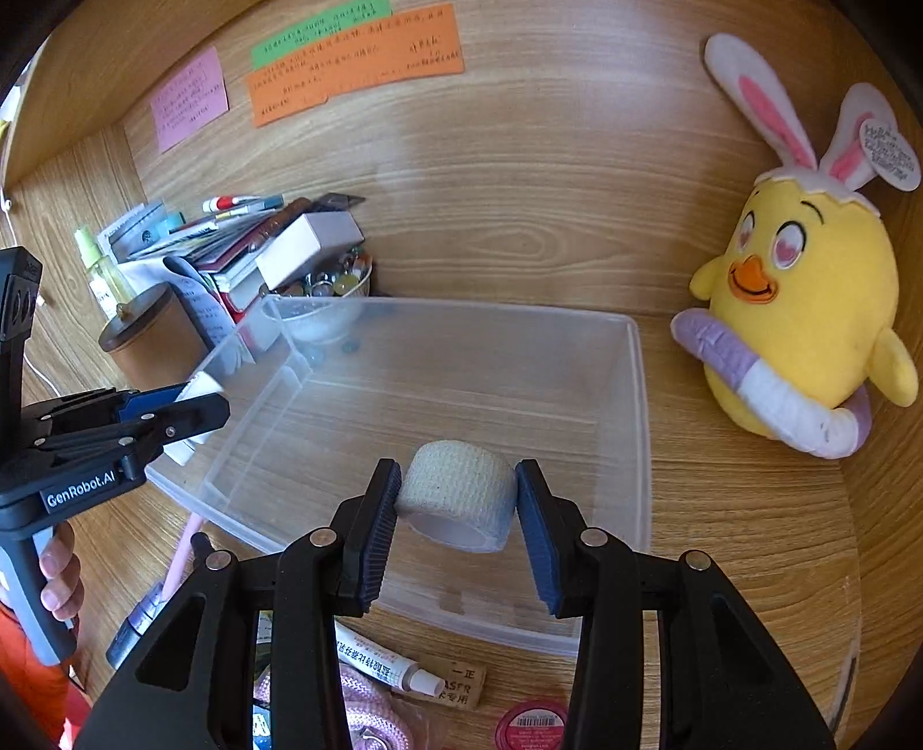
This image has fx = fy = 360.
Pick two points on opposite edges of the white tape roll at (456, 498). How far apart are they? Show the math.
True size ≈ 3.4 cm
Opposite edges: (406, 477), (513, 513)
Size in the image = √((513 - 406)² + (513 - 477)²) = 113 px
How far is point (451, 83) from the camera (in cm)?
19.5
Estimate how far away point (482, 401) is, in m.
0.241
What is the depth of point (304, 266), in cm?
26.7
